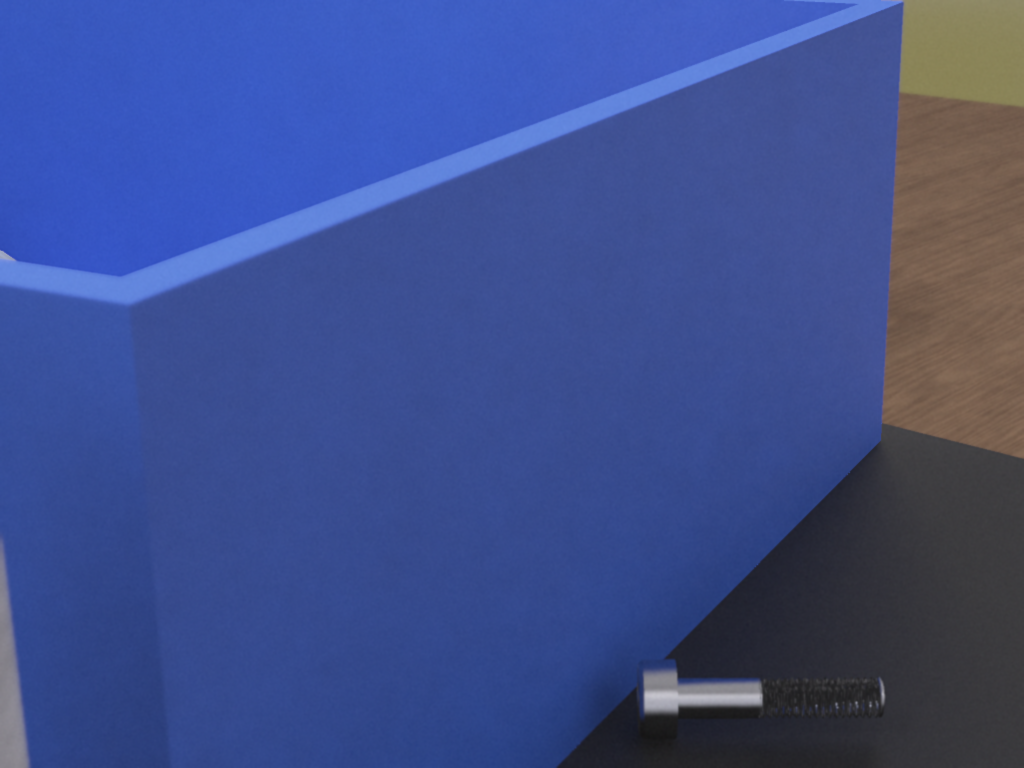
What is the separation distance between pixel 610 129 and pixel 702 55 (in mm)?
170

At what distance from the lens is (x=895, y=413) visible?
108.45 inches

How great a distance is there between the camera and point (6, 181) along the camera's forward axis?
2.046 ft

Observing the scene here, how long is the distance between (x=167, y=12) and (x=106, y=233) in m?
0.082

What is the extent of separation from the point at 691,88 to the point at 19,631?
0.174 m

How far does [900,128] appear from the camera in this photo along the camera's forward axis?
4825mm

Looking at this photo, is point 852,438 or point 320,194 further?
point 320,194

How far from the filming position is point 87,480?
0.228 m

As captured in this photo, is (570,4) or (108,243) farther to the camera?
(108,243)

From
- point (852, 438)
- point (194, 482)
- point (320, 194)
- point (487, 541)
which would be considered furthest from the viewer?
point (320, 194)

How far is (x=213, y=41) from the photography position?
1.845ft

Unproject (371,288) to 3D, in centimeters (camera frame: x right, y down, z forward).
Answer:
(-2.0, -1.4, 26.2)

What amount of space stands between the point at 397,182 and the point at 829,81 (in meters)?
0.177

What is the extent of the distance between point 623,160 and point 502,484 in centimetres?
6.6

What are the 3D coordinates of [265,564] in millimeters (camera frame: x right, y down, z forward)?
(-34, 25, 248)

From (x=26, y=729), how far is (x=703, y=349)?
0.176 m

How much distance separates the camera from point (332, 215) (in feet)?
0.839

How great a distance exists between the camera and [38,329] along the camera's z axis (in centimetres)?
22.4

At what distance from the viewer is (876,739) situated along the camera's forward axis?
1.149 ft

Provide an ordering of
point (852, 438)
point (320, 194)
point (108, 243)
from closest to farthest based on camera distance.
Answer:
point (852, 438) → point (320, 194) → point (108, 243)

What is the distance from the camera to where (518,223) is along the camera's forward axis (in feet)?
0.978

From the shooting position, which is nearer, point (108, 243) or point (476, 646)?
point (476, 646)

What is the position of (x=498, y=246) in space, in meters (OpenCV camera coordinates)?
(-0.002, -0.022, 0.293)
